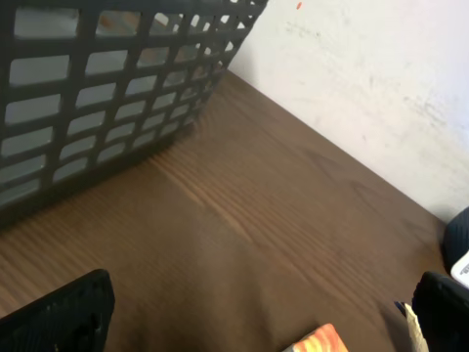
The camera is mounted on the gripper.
Query: how much distance between gripper fingers and the grey plastic basket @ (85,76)
Report lengths in mm.
Result: 143mm
